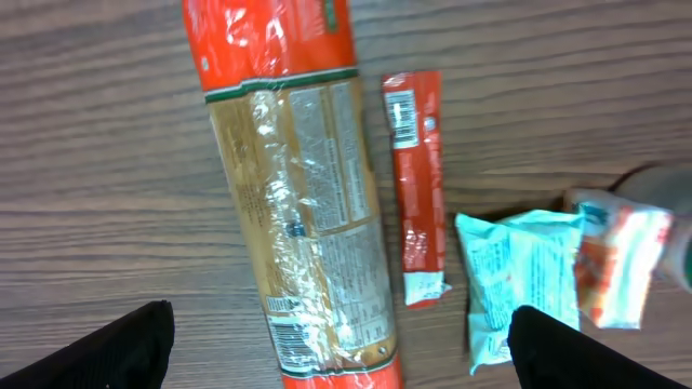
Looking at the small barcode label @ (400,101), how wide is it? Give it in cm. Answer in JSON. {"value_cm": 1.6}
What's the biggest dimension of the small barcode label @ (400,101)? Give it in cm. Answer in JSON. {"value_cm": 3.2}
